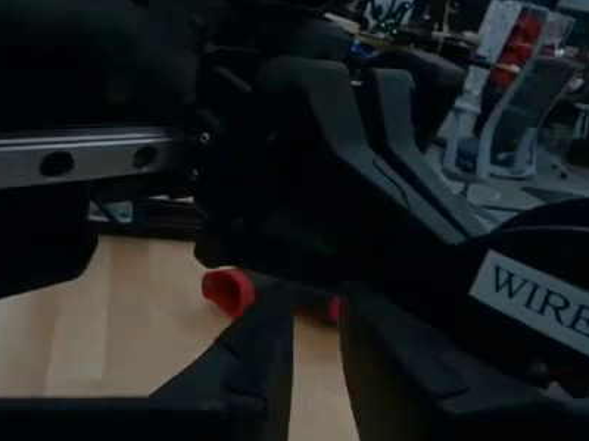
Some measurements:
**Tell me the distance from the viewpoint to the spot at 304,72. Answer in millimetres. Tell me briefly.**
The depth of the spot at 304,72 is 106mm.

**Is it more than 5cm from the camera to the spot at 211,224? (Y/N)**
Y.

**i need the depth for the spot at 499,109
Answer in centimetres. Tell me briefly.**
The camera sees the spot at 499,109 at a depth of 248cm.

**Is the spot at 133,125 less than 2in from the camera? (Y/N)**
N.

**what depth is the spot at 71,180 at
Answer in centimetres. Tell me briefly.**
The estimated depth of the spot at 71,180 from the camera is 9cm.

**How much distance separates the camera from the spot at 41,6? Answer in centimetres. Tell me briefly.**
The spot at 41,6 sits 8cm from the camera.

